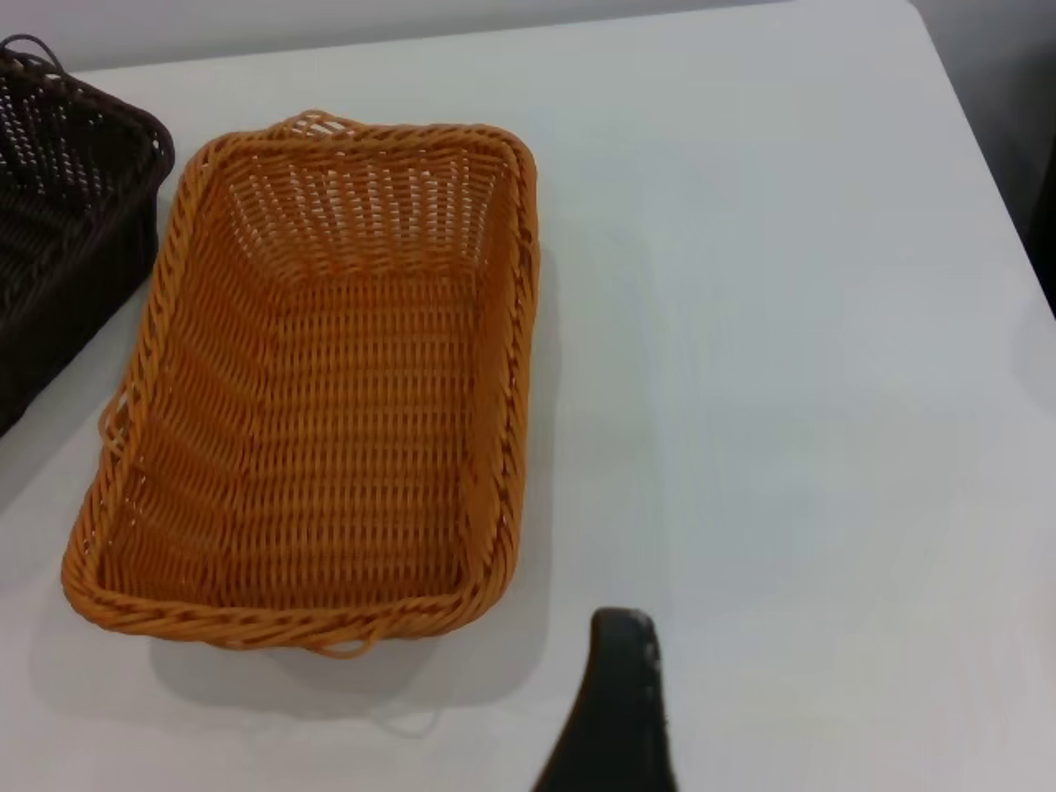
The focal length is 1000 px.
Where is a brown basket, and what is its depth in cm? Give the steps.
Location: (309, 485)
Edge pixels: (129, 368), (527, 401)
Span in the image = √((527 − 129)² + (401 − 368)²) = 399 px
Physical span ≈ 19.9 cm
Distance from the camera = focal length × physical span / span in the image = 1000 × 19.9 / 399 = 49.9 cm
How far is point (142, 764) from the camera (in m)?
0.468
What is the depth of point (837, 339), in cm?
56.4
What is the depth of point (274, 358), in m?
0.587
